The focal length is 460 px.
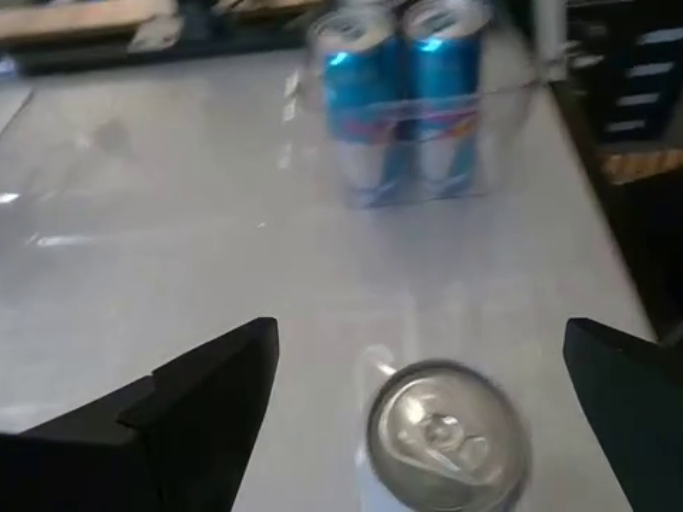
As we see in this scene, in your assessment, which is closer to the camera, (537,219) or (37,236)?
(537,219)

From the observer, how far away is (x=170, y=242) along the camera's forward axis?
1.301 ft

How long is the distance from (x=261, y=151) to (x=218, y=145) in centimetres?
4.6

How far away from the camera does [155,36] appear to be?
0.553 meters

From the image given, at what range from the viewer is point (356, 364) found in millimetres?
308

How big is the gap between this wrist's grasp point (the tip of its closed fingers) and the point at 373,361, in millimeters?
206

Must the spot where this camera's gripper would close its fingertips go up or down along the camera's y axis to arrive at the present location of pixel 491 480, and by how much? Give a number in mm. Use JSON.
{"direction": "down", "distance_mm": 66}

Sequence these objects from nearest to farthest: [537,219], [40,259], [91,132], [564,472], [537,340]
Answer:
[564,472]
[537,340]
[537,219]
[40,259]
[91,132]

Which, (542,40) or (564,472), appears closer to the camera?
(564,472)

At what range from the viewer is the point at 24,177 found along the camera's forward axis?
1.548 feet

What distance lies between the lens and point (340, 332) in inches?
12.76

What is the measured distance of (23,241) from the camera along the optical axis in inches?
16.57

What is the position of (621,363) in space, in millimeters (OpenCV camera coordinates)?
(52, 20, 80)

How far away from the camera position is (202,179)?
436 millimetres

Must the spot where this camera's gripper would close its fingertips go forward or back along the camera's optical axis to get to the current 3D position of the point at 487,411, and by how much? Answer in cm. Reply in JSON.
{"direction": "forward", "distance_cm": 8.5}

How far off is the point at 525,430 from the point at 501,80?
1.162ft

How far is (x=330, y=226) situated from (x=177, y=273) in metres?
0.126

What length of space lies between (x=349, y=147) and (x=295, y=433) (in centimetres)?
19.3

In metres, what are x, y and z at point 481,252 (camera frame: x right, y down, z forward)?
(0.108, -0.003, 0.345)

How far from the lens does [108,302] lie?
37.0cm

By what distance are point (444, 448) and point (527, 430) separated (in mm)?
115

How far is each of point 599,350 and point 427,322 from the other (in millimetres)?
233

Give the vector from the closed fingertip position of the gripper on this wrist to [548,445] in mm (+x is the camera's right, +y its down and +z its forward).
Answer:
(102, 93, 152)

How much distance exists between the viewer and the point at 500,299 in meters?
0.320

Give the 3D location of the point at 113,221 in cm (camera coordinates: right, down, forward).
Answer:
(-19.7, -3.0, 42.0)

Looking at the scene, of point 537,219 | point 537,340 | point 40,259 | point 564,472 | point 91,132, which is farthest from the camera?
point 91,132

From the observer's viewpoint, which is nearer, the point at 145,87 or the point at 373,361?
the point at 373,361
